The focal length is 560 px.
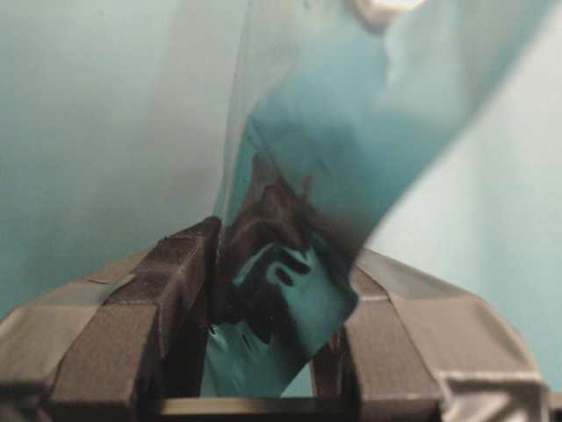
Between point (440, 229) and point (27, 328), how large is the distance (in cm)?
15.9

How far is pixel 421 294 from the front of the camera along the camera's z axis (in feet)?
0.28

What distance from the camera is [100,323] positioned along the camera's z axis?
0.08m

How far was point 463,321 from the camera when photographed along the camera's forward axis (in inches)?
3.03

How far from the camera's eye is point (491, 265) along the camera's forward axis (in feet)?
0.65

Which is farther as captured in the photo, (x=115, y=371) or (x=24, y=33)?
(x=24, y=33)

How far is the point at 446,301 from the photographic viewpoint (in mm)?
82

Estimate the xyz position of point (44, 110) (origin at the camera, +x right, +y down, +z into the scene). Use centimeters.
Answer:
(-8.4, -3.6, 20.5)

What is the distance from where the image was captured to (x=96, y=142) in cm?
20.1

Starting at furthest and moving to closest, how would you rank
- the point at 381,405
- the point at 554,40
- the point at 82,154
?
1. the point at 554,40
2. the point at 82,154
3. the point at 381,405

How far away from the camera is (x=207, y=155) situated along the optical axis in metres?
0.20

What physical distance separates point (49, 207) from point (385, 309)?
0.14m

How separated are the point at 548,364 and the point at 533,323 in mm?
14

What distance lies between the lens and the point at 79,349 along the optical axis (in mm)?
72

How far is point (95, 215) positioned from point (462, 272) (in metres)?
0.13

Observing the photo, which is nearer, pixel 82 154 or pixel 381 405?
pixel 381 405

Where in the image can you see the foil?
[290,255]

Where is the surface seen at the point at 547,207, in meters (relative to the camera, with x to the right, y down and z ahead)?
(0.106, 0.000, 0.214)
